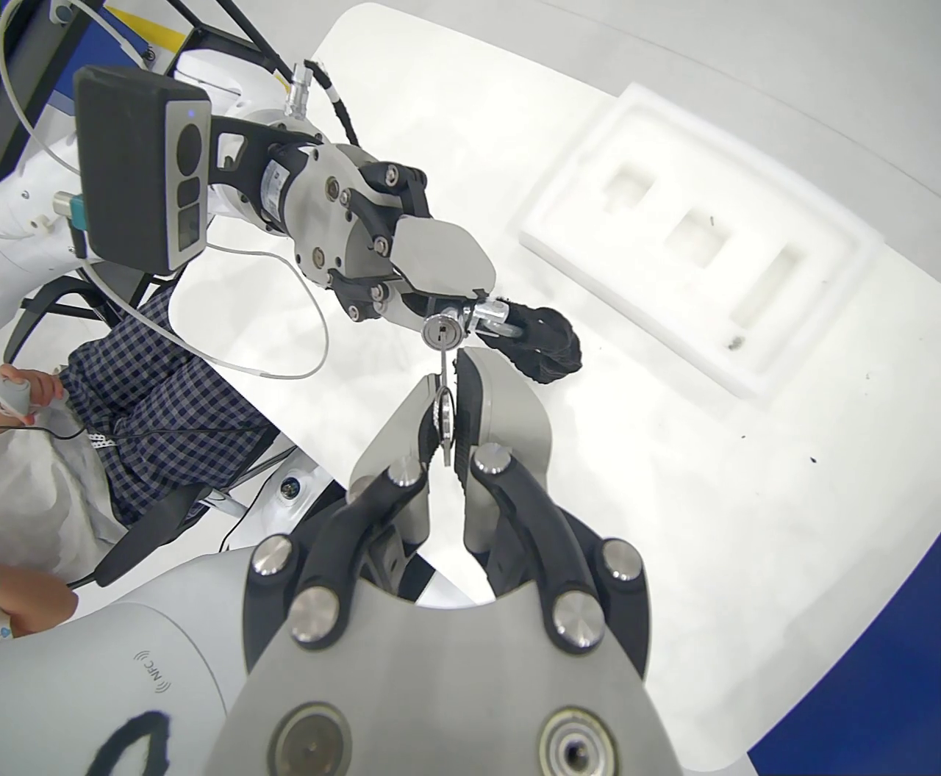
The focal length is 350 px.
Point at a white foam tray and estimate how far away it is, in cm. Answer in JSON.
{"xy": [717, 249], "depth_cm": 35.2}
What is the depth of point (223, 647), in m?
0.310
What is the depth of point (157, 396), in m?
0.609
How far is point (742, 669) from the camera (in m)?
0.355
